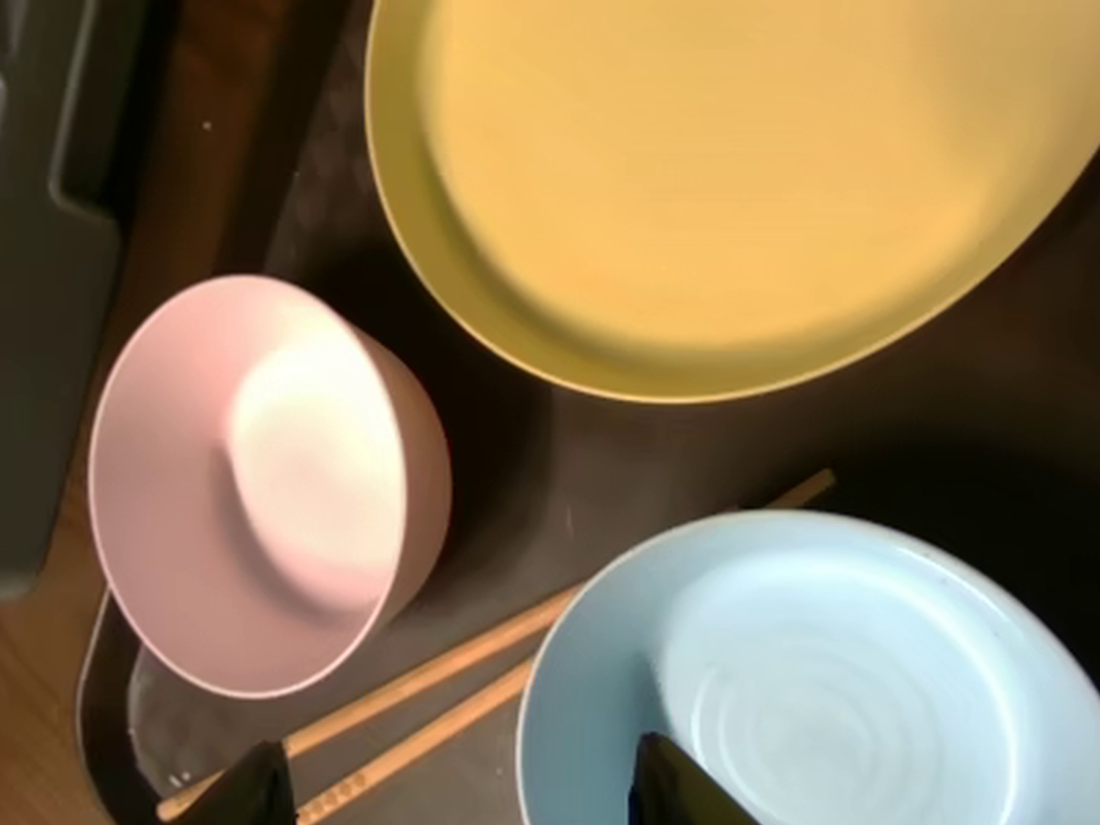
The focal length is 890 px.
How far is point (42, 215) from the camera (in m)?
0.315
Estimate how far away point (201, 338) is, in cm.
27.4
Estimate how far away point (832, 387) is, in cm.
21.8
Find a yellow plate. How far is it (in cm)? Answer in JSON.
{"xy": [711, 182], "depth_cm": 22.9}
